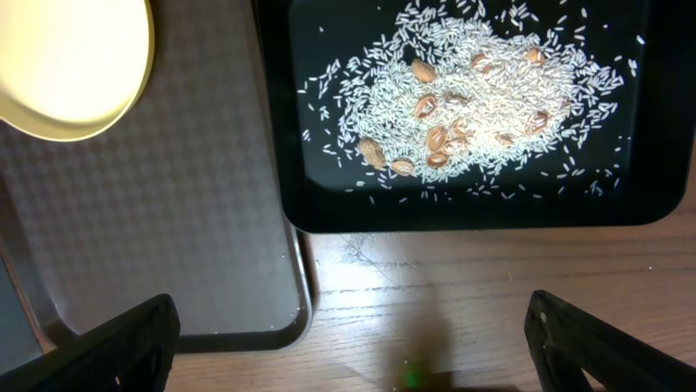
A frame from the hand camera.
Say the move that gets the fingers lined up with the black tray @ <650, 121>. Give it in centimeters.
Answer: right 21.4cm and up 1.6cm
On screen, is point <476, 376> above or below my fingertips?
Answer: below
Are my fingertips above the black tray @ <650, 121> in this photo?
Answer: no
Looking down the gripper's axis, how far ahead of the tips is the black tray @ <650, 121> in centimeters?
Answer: 17.5cm
